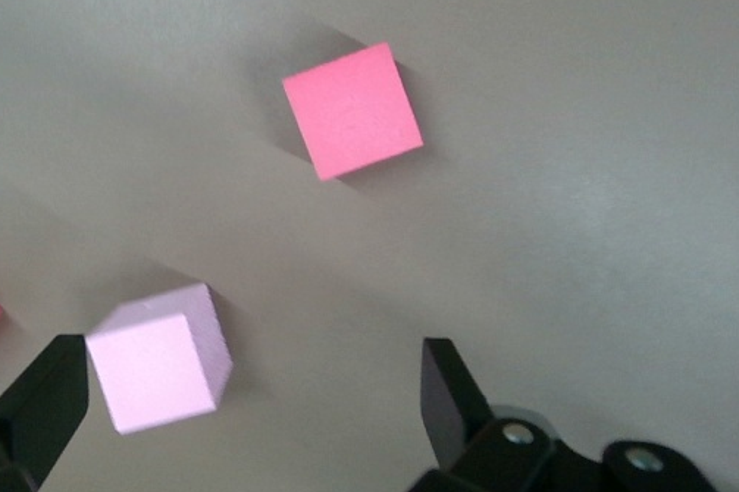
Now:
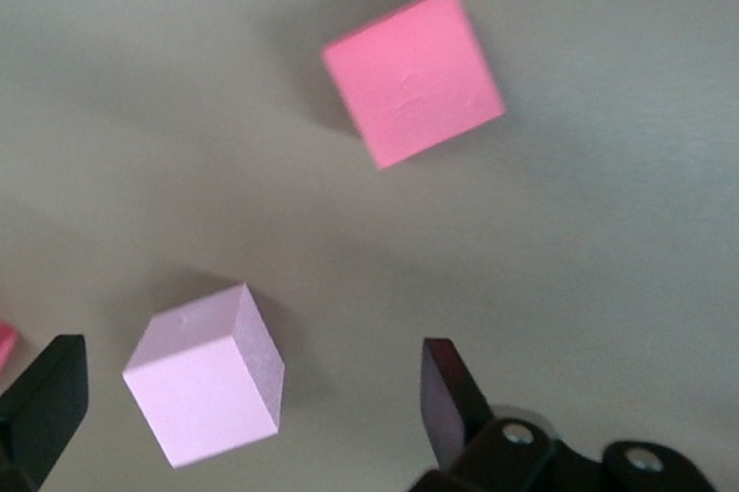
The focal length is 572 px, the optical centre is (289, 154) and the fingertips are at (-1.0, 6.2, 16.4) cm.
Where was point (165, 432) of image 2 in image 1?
[115, 395]
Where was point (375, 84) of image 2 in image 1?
[321, 111]
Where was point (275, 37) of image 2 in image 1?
[253, 73]
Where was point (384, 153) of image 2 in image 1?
[325, 167]
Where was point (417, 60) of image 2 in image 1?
[356, 95]
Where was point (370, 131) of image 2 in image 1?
[315, 148]
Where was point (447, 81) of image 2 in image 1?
[379, 114]
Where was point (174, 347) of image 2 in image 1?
[134, 323]
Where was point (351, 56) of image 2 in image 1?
[305, 87]
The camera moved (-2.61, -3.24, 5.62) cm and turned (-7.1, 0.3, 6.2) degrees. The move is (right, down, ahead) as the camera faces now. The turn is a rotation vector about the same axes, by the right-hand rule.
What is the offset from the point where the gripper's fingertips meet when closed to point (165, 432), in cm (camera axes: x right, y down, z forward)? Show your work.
Match in image 1: (115, 395)
Lens distortion: small
With the camera's turn undone = (115, 395) rotated by (7.1, -0.3, -6.2) degrees = (142, 332)
Disparity in y = 332 - 432 = -100 px
Pixels from centre = 332 - 154 = 178 px
Depth = (focal length * move down - pixels from centre * move ahead) / disparity = (572 * (-3.24) - 178 * 5.62) / (-100) = (-1853.28 - 1000.36) / (-100) = -2853.64 / (-100) = 28.5 cm
Right of the camera: about -6.3 cm
Down from the camera: about 14.0 cm
Offset = (right, down, depth) - fingertips = (-6.3, 14.0, 28.5) - (-1.0, 6.2, 16.4) = (-5.3, 7.8, 12.1) cm
Between the fingers? no
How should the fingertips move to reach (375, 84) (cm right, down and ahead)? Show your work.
Match in image 1: (321, 111)
Lens distortion: small
With the camera's turn undone = (321, 111) rotated by (7.1, -0.3, -6.2) degrees = (310, 36)
Disparity in x = 310 - 375 = -65 px
Pixels from centre = 310 - 289 = 21 px
Depth = (focal length * move right - pixels from centre * move ahead) / disparity = (572 * (-2.61) - 21 * 5.62) / (-65) = (-1492.92 - 118.02) / (-65) = -1610.94 / (-65) = 24.8 cm
Right of the camera = (x - centre x) * depth / focal length = (375 - 289) * 24.8 / 572 = 3.7 cm
Down from the camera = (y - centre y) * depth / focal length = (84 - 154) * 24.8 / 572 = -3.0 cm
Offset = (right, down, depth) - fingertips = (3.7, -3.0, 24.8) - (-1.0, 6.2, 16.4) = (4.7, -9.2, 8.4) cm
Between the fingers? no
